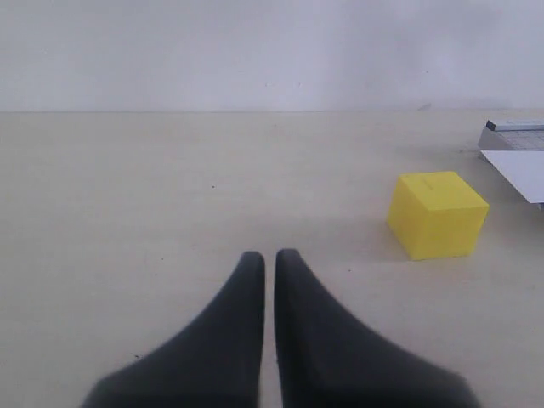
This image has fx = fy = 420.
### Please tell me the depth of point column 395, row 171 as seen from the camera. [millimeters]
around 535 millimeters

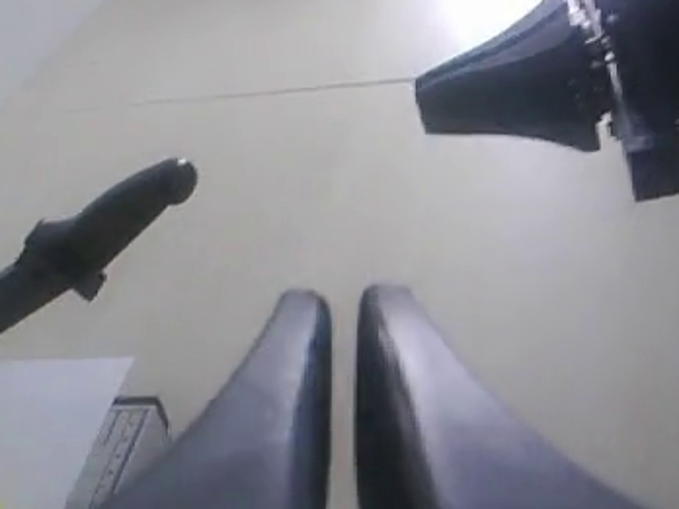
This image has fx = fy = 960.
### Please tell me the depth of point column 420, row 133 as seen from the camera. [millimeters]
around 759 millimeters

